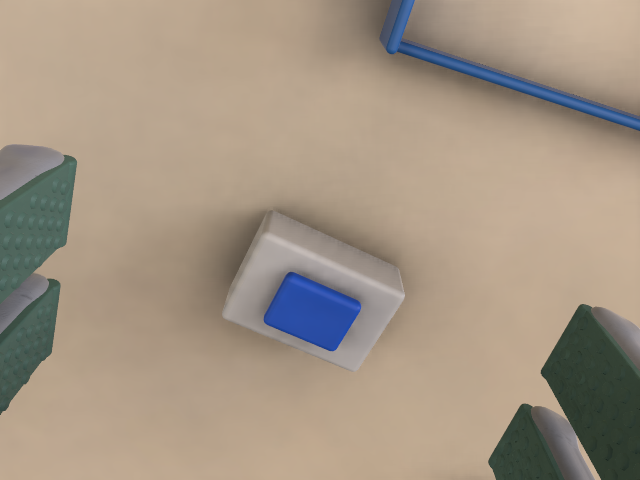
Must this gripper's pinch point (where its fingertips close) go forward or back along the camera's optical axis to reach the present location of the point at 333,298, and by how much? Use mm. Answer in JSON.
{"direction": "forward", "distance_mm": 43}

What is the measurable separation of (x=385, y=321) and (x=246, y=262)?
0.159ft

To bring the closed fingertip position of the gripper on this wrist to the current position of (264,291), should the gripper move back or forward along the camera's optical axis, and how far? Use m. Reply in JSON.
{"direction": "forward", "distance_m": 0.048}

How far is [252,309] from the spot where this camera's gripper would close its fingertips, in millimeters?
54

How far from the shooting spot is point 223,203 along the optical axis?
19.2 cm

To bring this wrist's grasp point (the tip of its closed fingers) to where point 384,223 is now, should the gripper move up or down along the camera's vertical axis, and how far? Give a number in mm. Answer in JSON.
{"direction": "up", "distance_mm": 26}

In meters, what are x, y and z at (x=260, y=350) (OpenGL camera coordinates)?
(-0.022, -0.041, -0.217)

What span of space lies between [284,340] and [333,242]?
36mm

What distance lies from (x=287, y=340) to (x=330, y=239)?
0.119ft

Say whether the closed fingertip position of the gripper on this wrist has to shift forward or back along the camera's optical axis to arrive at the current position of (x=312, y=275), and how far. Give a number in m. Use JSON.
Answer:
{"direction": "forward", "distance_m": 0.045}

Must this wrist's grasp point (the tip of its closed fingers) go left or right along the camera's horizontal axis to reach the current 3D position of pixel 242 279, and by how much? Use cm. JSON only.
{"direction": "left", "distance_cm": 2.1}

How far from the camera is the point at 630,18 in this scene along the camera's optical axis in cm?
16.5

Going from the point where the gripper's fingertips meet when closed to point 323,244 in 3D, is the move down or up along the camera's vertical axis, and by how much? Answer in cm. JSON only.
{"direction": "up", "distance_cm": 1.9}

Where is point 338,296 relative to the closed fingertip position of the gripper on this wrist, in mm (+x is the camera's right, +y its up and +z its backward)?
(8, 3, -44)

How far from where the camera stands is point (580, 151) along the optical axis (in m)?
0.18

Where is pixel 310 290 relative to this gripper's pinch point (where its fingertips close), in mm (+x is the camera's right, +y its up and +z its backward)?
(0, 5, -42)

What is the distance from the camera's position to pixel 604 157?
0.600ft

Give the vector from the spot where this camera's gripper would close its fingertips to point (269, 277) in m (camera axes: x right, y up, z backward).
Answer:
(-0.013, 0.009, -0.046)

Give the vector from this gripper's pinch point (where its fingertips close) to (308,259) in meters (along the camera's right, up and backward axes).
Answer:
(-0.001, 0.014, -0.043)

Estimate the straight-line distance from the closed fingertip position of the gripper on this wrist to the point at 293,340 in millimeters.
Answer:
58
